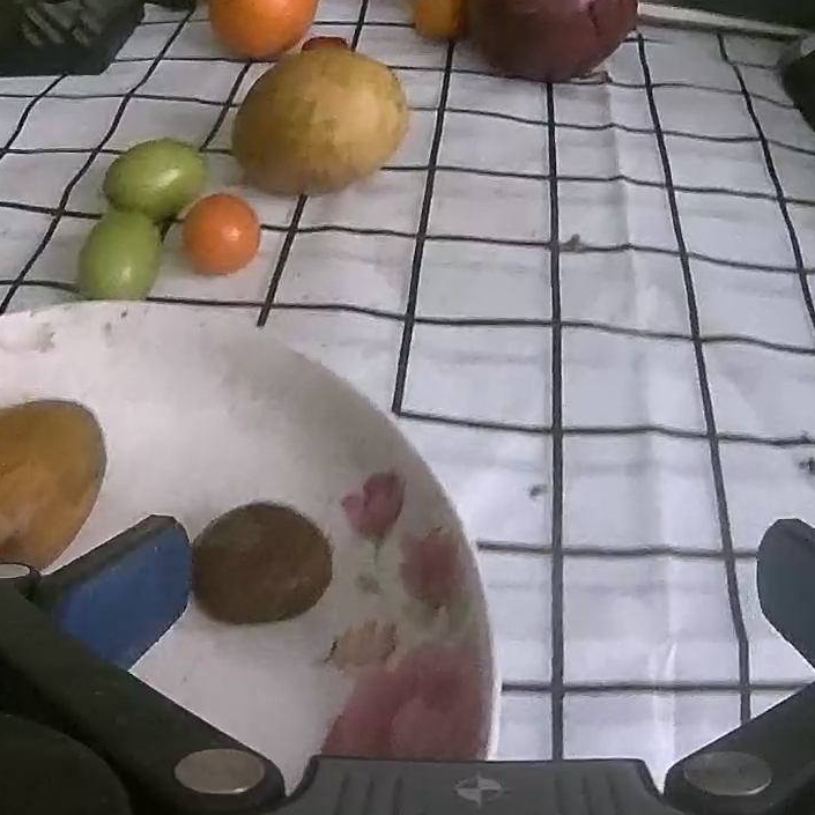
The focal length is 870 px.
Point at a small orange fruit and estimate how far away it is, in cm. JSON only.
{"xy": [220, 231], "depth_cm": 27.6}
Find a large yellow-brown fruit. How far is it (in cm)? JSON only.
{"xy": [321, 121], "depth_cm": 28.4}
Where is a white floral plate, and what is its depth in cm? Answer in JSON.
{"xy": [212, 391], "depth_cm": 22.7}
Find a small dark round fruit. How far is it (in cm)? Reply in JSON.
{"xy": [260, 564], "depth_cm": 18.5}
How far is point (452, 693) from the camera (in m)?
0.170
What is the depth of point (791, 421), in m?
0.257
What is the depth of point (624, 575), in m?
0.217
